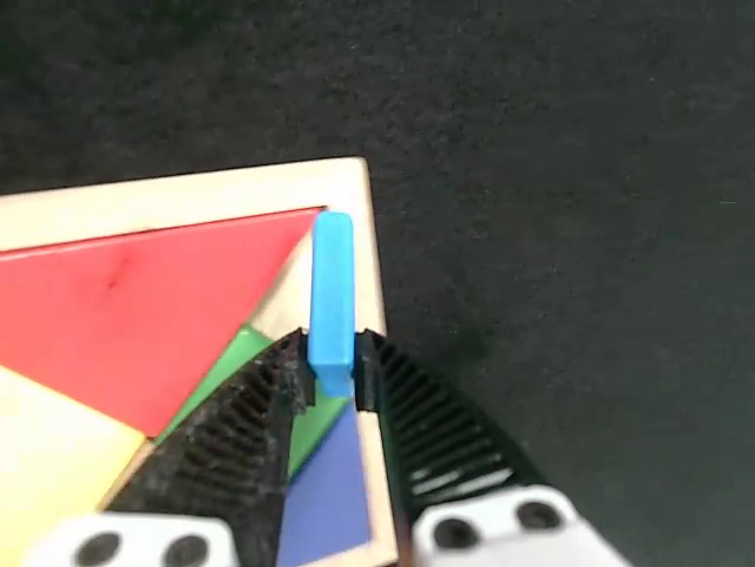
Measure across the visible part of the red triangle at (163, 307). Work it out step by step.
Physical size ≈ 4.5 cm
Edges: (153, 231), (178, 408)
Size in the image = sqrt((178 - 153)^2 + (408 - 231)^2) = 179 px
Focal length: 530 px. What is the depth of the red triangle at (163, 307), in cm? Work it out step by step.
Distance = focal length * physical size / size in the image = 530 * 4.5 / 179 = 13.3 cm
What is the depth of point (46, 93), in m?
0.117
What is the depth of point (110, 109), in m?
0.122
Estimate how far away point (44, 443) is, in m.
0.128
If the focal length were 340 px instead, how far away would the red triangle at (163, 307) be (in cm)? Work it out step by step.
Distance = focal length * physical size / size in the image = 340 * 4.5 / 179 = 8.5 cm
